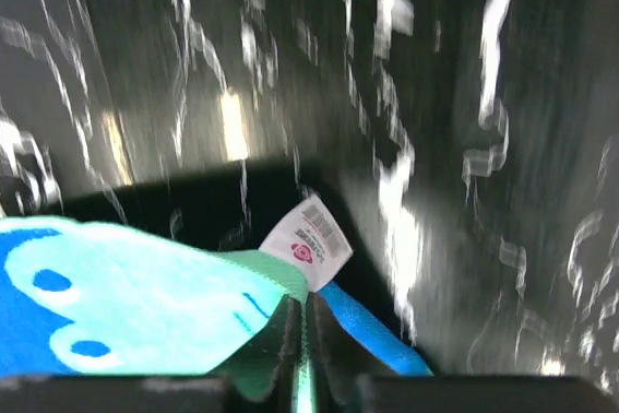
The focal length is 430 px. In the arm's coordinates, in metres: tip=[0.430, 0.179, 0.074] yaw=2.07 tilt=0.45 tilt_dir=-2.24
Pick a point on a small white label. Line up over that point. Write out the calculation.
Small white label: at (307, 239)
Where the gripper would land: (318, 257)
Error right in the picture ≈ -0.005 m
Error up in the picture ≈ 0.005 m
Picture right, in the arm's axes = (cos(yaw), sin(yaw)) = (cos(2.07), sin(2.07)) = (-0.479, 0.878)
Picture up, in the arm's axes = (-sin(yaw), cos(yaw)) = (-0.878, -0.479)
Move = error right × picture right + error up × picture up = -0.005 × (-0.479, 0.878) + 0.005 × (-0.878, -0.479) = (-0.002, -0.007) m
Goal = tip + move = (0.430, 0.179) + (-0.002, -0.007) = (0.428, 0.172) m
Length of the move = √((-0.002)² + (-0.007)²) = 0.007 m
Lined up to begin with (within 0.02 m)? 0.007 < 0.02, so yes
